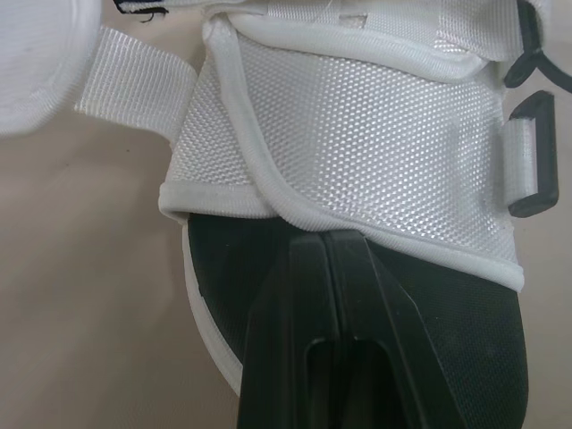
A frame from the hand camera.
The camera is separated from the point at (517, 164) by 10.3 cm.
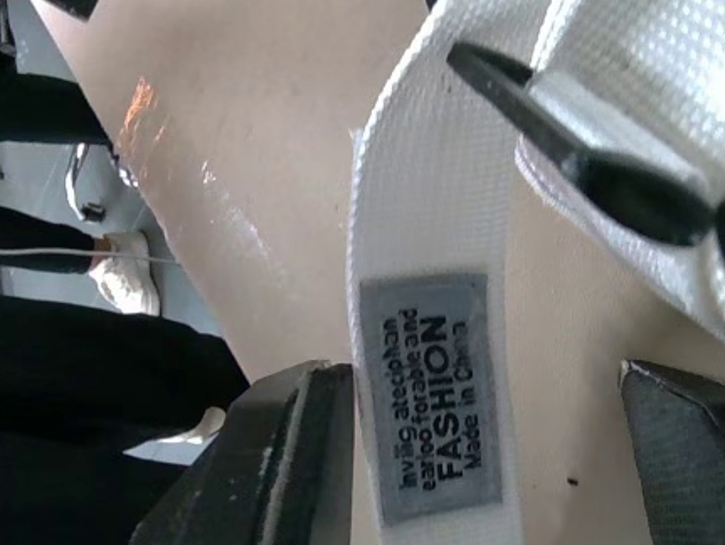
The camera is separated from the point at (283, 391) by 8.3 cm.
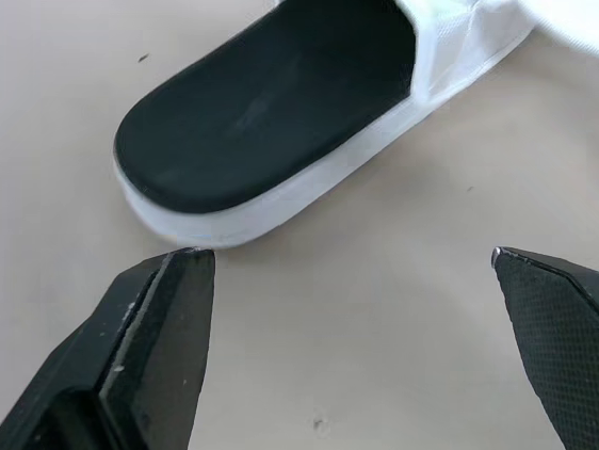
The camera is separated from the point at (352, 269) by 13.5 cm.
